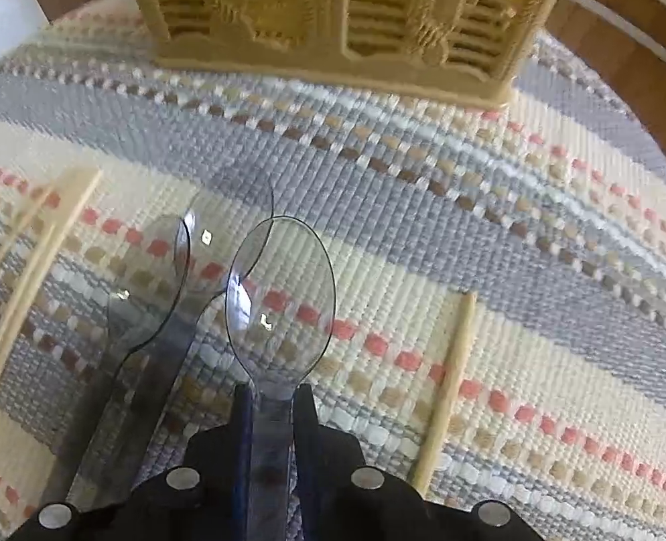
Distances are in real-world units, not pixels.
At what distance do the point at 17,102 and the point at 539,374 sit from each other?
30.6 centimetres

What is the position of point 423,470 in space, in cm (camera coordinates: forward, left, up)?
(13.0, -3.3, -6.8)

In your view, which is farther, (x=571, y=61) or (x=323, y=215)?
(x=571, y=61)

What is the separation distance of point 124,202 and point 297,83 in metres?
0.097

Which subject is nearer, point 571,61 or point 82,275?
point 82,275

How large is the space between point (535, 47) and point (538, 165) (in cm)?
9.9

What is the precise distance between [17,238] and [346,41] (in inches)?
6.84

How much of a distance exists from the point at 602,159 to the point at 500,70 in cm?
7.8

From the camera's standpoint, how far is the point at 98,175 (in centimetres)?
16.2

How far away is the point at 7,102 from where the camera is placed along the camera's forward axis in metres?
0.179

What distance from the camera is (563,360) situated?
148mm

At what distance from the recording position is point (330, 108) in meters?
0.179

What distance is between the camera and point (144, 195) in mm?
160

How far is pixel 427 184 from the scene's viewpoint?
0.550 ft

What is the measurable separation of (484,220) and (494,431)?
0.084 metres

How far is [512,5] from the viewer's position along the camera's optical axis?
0.127 m

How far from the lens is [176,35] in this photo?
167mm

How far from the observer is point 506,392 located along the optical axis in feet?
0.466

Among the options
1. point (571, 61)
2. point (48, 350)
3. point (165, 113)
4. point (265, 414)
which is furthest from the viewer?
point (571, 61)

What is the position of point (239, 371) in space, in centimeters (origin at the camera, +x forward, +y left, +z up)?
(13.9, 3.2, -3.5)

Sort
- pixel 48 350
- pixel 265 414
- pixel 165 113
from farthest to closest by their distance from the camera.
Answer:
pixel 165 113 > pixel 48 350 > pixel 265 414

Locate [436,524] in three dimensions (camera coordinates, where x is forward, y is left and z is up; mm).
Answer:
(64, -21, -46)

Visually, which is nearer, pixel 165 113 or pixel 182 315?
pixel 182 315
